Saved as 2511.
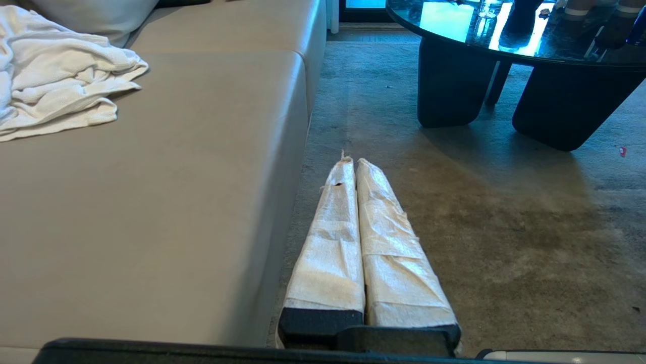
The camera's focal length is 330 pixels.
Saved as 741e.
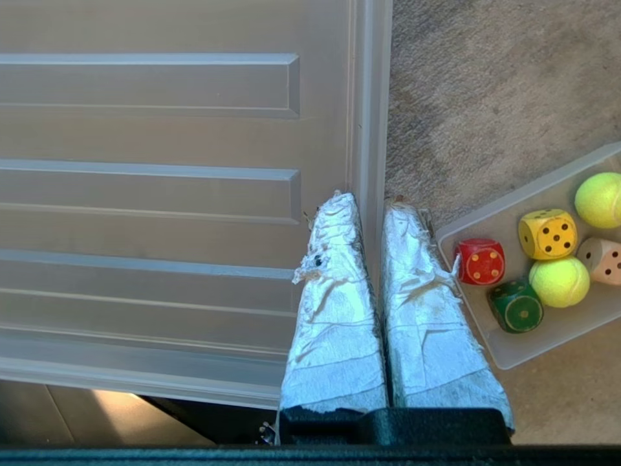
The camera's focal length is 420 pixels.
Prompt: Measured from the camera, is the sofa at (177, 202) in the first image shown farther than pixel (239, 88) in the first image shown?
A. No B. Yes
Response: A. No

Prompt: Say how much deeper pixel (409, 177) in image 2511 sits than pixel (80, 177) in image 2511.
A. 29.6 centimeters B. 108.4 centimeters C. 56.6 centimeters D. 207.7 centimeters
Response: C. 56.6 centimeters

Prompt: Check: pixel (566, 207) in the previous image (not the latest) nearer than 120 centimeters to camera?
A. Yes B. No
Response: A. Yes

